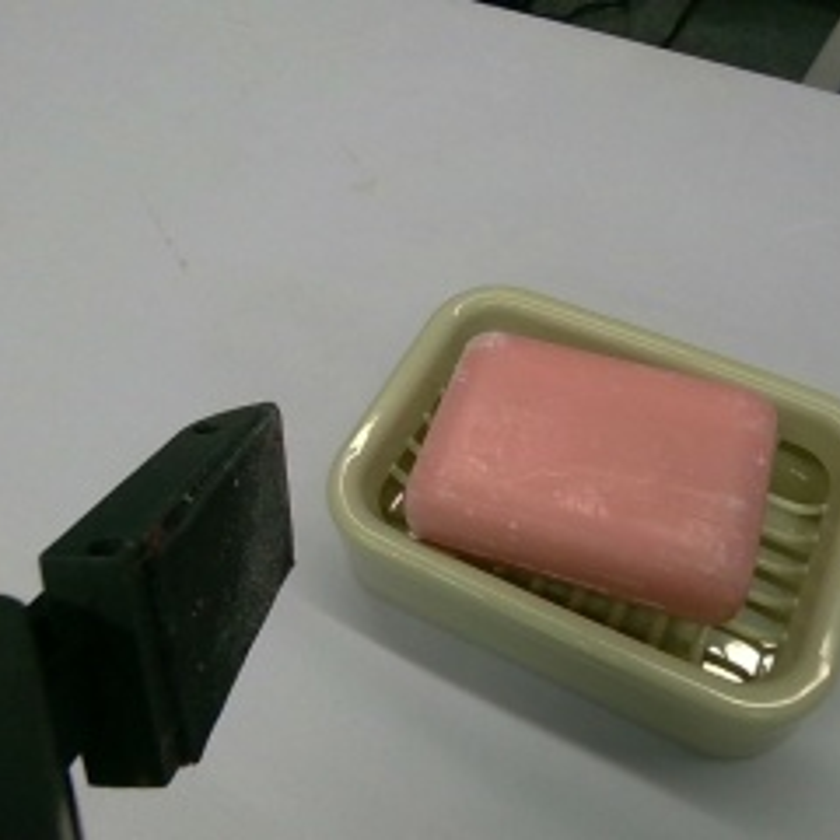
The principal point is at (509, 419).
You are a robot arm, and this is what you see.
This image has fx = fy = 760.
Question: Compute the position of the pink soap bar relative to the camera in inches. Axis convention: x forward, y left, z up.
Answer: [6.5, -0.7, -0.4]

